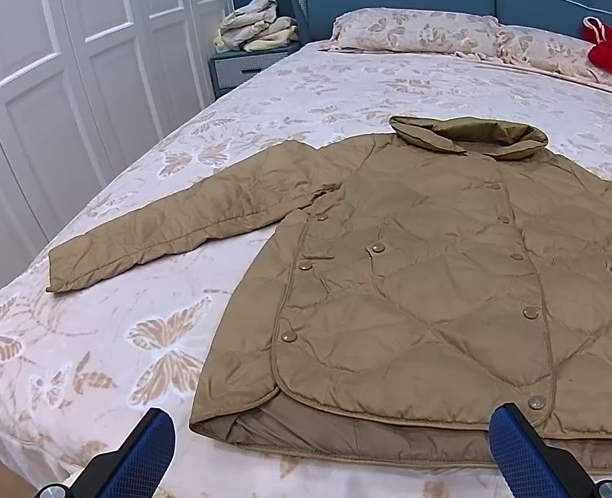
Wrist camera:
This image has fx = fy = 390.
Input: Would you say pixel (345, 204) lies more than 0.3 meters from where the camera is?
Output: Yes.
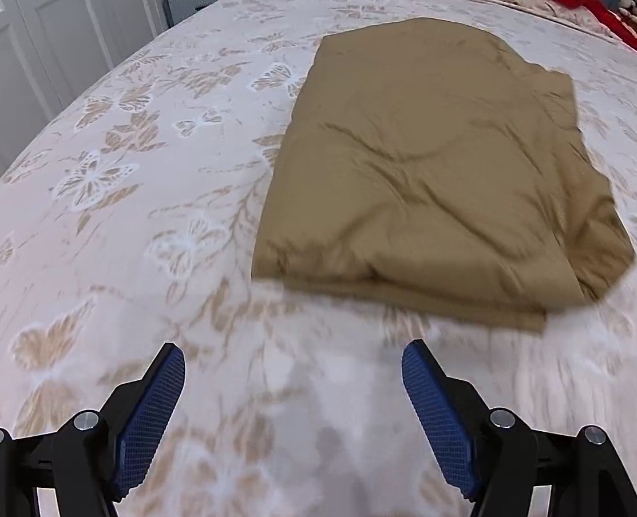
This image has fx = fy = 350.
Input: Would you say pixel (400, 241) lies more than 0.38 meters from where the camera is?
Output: No.
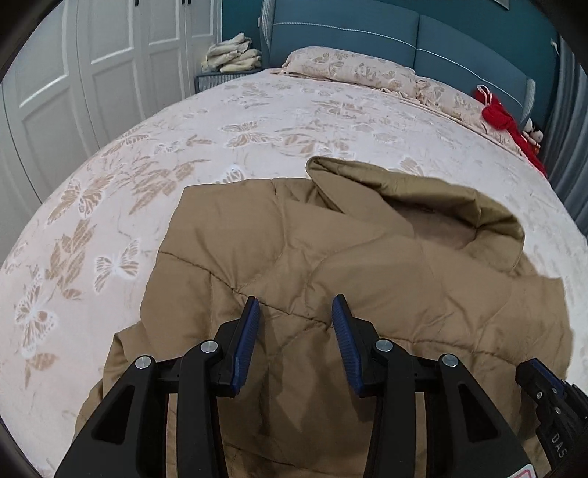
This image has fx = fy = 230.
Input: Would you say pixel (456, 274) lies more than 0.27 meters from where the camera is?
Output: No.
